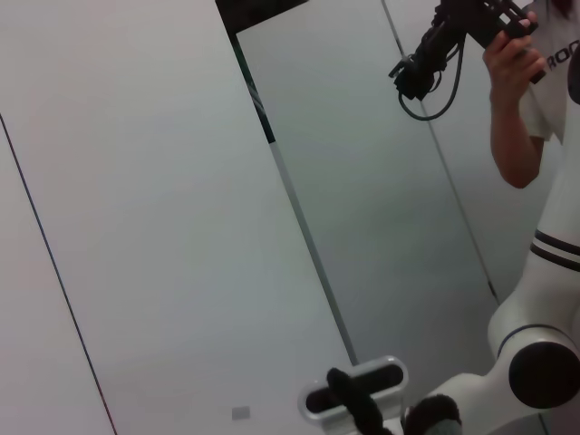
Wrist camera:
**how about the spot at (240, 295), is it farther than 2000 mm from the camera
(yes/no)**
no

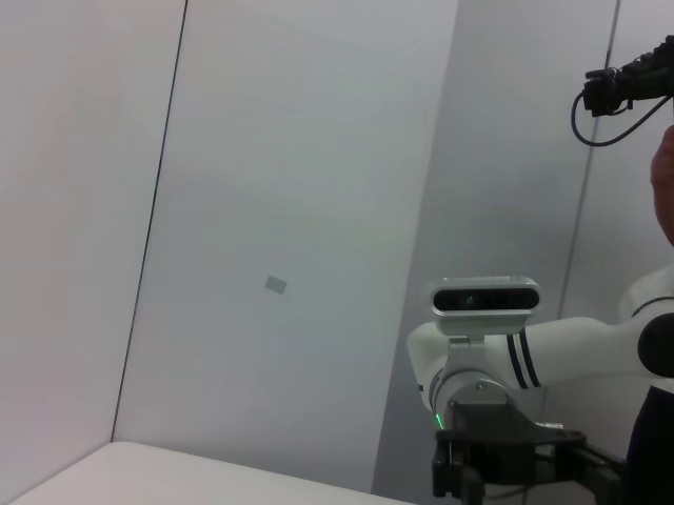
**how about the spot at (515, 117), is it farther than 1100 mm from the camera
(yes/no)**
yes

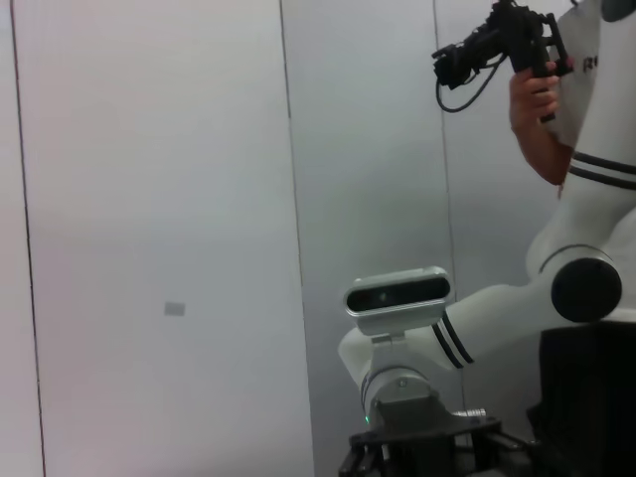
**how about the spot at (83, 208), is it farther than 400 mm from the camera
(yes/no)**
yes

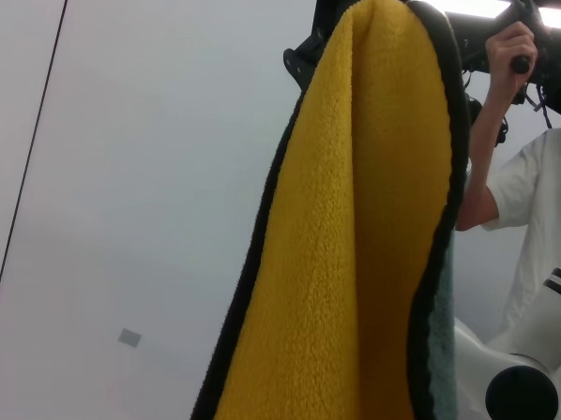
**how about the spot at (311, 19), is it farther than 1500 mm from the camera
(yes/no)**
no

